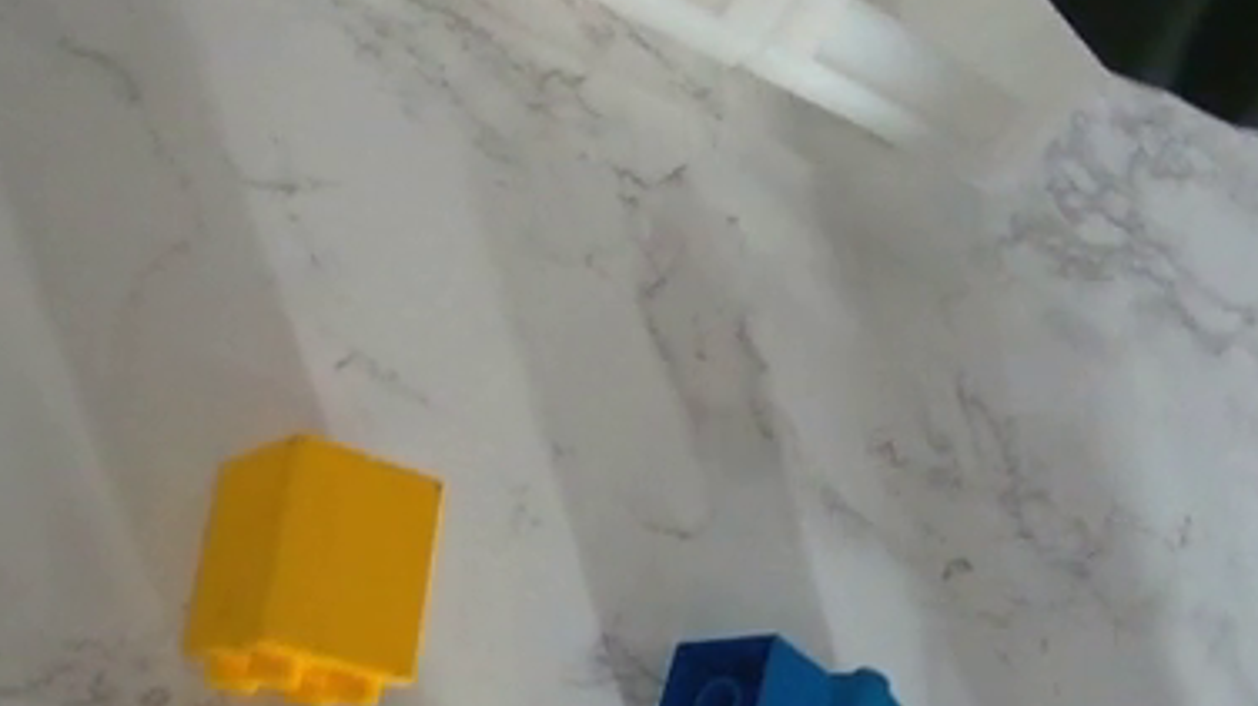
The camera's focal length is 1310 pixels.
Sweeping a ruler's edge bottom-to-top across the picture, which object does it meet first, the yellow cube at column 319, row 540 or the blue brick at column 744, row 704? the blue brick
If I want a cropped picture showing the yellow cube at column 319, row 540 without the blue brick at column 744, row 704, should I cut from the left or right side? right
If the blue brick at column 744, row 704 and the yellow cube at column 319, row 540 were accidentally swapped, on which side of the blue brick at column 744, row 704 would the yellow cube at column 319, row 540 then be, left or right? right
Looking from the bottom of the picture upward, is the yellow cube at column 319, row 540 seen later than the blue brick at column 744, row 704? yes
